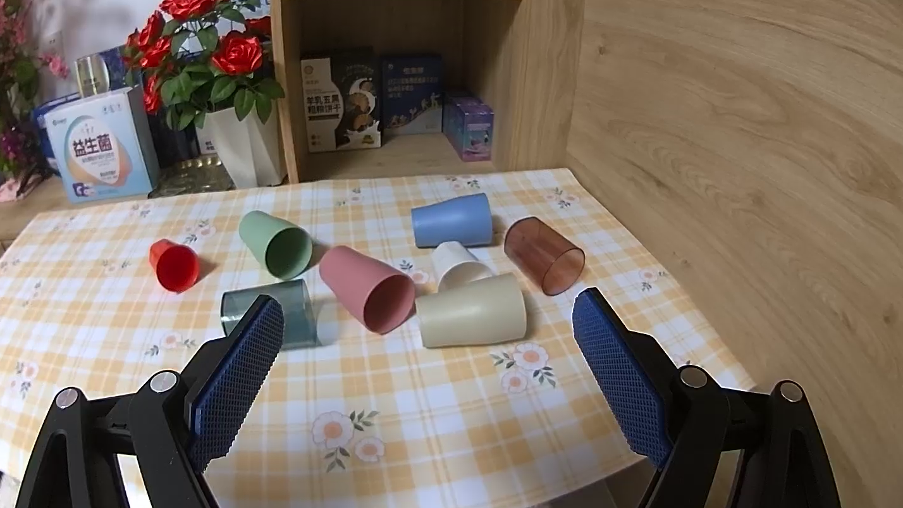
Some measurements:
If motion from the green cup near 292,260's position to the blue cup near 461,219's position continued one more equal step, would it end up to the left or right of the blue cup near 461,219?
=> right
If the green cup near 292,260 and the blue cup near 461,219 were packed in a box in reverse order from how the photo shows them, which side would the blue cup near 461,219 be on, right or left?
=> left
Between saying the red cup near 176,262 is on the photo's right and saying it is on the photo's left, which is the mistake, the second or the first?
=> the first
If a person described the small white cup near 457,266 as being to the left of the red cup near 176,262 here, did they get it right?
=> no
